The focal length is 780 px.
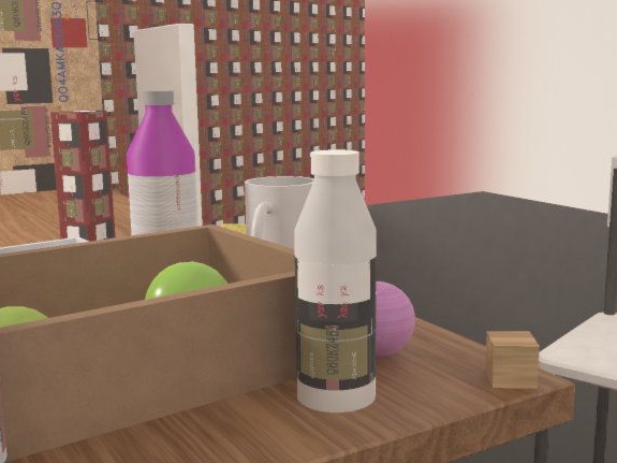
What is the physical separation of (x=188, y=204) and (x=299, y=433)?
1.129 feet

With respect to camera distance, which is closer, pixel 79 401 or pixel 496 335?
pixel 79 401

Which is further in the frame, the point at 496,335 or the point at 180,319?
the point at 496,335

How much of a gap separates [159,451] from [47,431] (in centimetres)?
6.6

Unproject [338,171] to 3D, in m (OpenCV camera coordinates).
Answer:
(0.018, -0.037, 0.474)

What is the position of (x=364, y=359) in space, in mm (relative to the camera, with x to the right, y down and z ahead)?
(36, 81, 494)

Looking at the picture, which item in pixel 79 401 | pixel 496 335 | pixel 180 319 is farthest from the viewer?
pixel 496 335

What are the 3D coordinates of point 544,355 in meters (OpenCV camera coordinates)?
(0.502, 0.262, 1.646)

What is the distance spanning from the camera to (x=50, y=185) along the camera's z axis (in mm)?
1452

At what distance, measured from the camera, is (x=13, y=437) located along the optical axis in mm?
437

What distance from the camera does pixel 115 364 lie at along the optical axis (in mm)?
467

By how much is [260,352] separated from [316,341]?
0.186 ft

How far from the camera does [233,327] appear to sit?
1.681ft

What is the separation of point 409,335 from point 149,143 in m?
0.320

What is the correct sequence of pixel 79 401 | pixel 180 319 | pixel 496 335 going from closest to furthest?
pixel 79 401
pixel 180 319
pixel 496 335

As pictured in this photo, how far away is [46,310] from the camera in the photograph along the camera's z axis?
2.068ft

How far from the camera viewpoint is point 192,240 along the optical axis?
0.698 metres

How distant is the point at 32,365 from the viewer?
17.22 inches

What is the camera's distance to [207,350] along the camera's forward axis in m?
0.504

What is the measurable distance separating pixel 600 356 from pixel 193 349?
134.5cm

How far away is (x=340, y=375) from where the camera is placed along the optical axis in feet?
1.605

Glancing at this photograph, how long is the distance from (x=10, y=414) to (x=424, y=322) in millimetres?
355

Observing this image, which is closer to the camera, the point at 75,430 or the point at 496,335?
the point at 75,430
